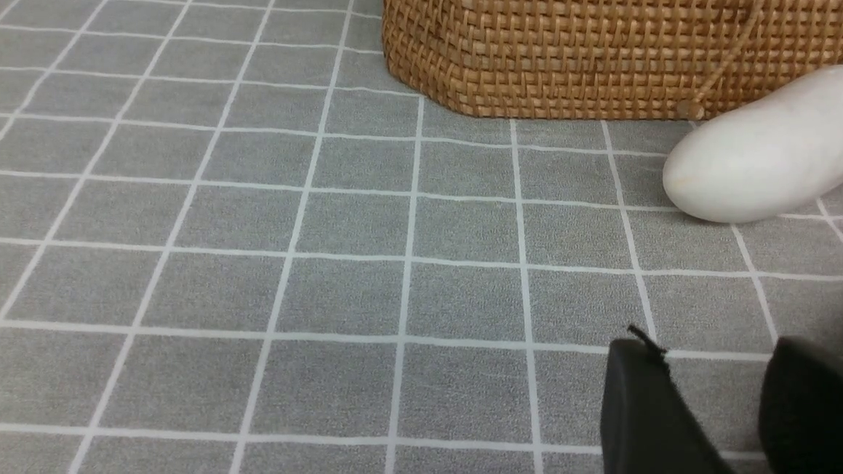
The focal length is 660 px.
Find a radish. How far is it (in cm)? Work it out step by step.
Location: (779, 142)
Edges: (758, 99), (806, 202)
Span in the image = sqrt((806 - 758)^2 + (202 - 99)^2) = 114 px
Physical span: about 5.0 cm
Distance from the camera = focal length * physical span / span in the image = 660 * 5.0 / 114 = 28.9 cm
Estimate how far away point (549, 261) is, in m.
0.273
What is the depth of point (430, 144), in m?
0.319
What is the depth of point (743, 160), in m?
0.271
